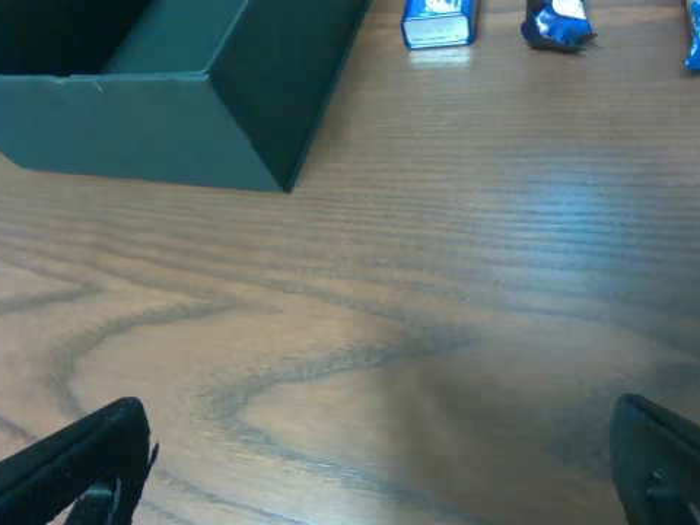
distance from the spot at (159,398) to the spot at (54,441) (centimetres): 14.6
distance from the spot at (318,270) to the spot at (527,411) (centimetres): 10.8
distance from the spot at (553,21) to the spot at (697,66) (centimetres): 6.9
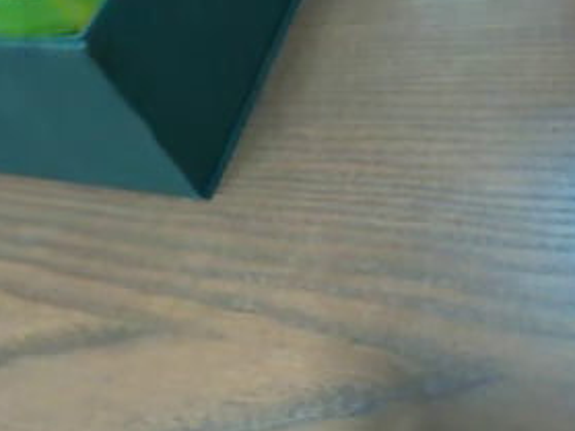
distance from the spot at (361,217) to the spot at (198,411) (centimetres): 8.2
distance from the spot at (71,417) to the spot at (42,380) (centimetres): 2.0
distance from the spot at (299,363) to the spot at (254,372) (centimetres): 1.5
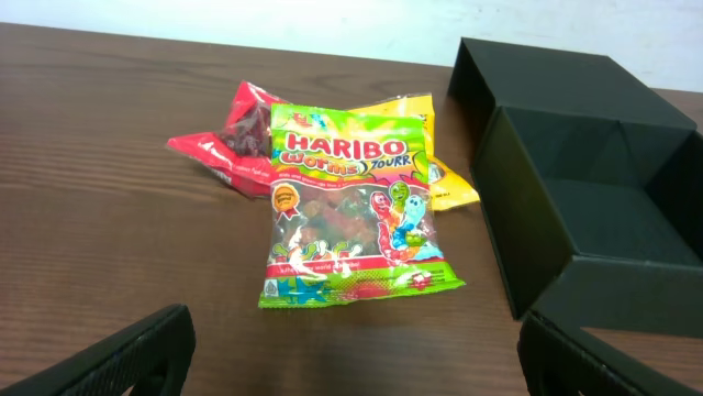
distance from the spot at (102,245) to the spot at (292,141) (centimetres): 16.7
distance from the spot at (363,359) to the spot at (317,378) (centimetres): 3.1
distance from the spot at (299,333) to the spot at (3,174) (centimetres): 30.6
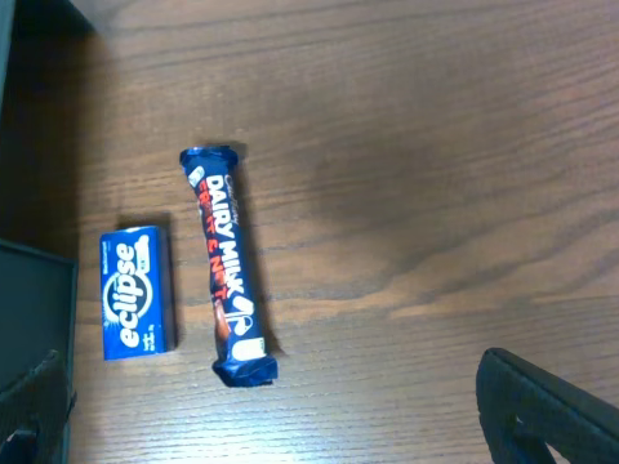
distance from the spot at (578,58) to the spot at (445,324) (centimetres): 18.7
distance from the spot at (130,441) to the spot at (357,90) (centimetres): 26.6
distance from the spot at (148,333) to the spot at (540,431) (centimetres): 20.9
